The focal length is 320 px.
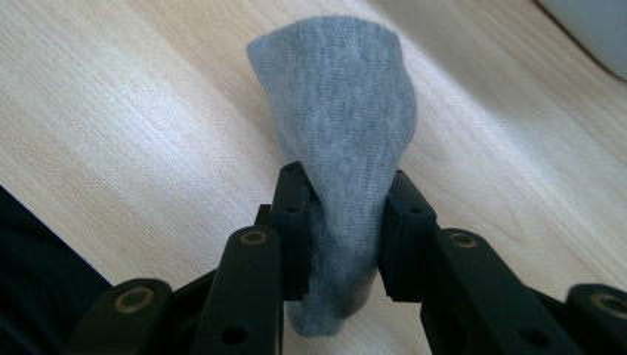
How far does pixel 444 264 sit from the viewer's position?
0.07 m

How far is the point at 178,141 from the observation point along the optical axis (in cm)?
13.2

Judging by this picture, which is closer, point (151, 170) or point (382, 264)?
point (382, 264)

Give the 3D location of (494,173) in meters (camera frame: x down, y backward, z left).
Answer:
(-0.002, -0.131, -0.075)

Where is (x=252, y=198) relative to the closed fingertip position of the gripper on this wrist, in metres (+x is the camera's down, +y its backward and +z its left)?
(0.000, -0.021, 0.034)

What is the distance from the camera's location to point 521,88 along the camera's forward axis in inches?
5.06

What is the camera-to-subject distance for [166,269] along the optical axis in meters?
0.14

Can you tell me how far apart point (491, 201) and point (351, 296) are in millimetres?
80

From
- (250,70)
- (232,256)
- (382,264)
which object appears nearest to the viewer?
(232,256)

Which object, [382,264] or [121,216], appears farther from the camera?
[121,216]

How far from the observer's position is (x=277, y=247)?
2.68 inches

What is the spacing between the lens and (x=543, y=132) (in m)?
0.13

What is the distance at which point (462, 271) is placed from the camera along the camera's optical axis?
0.203 feet

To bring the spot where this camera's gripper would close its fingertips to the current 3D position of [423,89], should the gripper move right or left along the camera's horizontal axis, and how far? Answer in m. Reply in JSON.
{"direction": "right", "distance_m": 0.036}

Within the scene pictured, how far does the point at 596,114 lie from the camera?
129 millimetres

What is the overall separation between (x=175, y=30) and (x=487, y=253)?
134 millimetres

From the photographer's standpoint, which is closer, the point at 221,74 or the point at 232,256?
the point at 232,256

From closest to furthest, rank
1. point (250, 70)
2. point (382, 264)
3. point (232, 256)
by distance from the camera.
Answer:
1. point (232, 256)
2. point (382, 264)
3. point (250, 70)

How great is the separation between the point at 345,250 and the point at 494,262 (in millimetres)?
35

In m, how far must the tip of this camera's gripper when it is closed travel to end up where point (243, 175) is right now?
0.04

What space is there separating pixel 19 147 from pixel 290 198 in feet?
0.42

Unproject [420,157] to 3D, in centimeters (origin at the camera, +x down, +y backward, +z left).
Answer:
(-0.9, -13.1, -4.4)

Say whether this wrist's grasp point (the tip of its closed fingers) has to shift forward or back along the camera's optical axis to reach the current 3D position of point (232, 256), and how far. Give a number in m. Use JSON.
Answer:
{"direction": "back", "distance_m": 0.047}

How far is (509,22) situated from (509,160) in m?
0.06

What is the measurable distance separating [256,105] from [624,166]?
152 millimetres

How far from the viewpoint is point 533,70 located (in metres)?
0.13

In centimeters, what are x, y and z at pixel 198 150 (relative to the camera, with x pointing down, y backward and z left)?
(-1.2, -13.2, 4.7)
